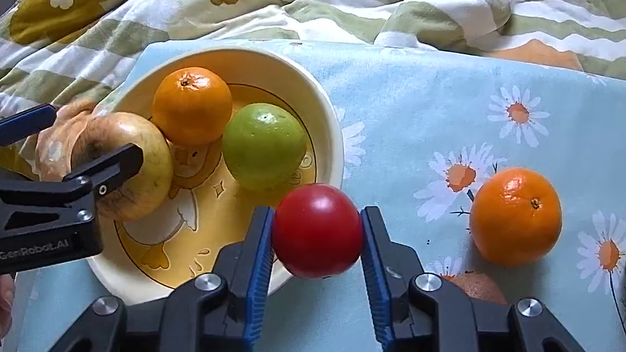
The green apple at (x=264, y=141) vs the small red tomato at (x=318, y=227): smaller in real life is the small red tomato.
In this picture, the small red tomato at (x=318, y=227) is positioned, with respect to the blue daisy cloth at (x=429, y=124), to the left.
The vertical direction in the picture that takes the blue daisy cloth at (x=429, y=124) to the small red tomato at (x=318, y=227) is down.
